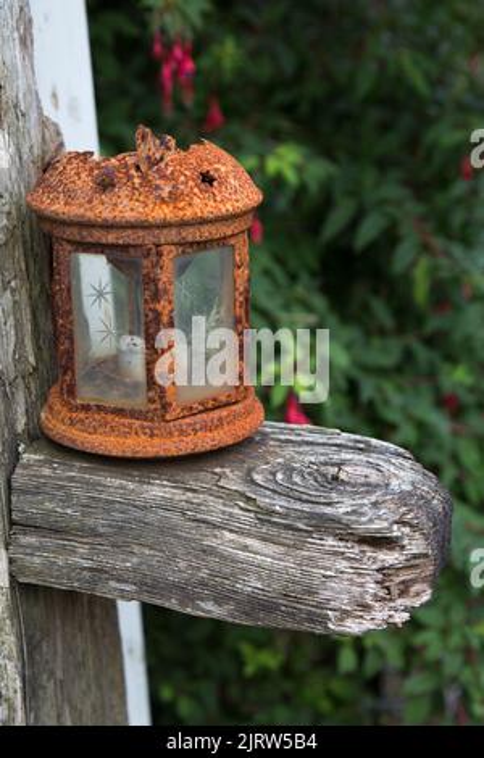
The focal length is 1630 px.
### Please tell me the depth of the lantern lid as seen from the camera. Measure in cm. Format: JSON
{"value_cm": 78.6}

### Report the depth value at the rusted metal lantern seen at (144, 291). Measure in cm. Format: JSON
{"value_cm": 79.1}

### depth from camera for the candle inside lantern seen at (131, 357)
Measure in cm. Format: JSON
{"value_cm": 80.8}

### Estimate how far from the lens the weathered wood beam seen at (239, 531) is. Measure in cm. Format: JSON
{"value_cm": 81.0}

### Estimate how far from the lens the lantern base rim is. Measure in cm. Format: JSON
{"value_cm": 80.8}

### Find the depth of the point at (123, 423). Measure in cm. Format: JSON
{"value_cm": 81.4}

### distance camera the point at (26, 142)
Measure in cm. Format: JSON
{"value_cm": 84.2}

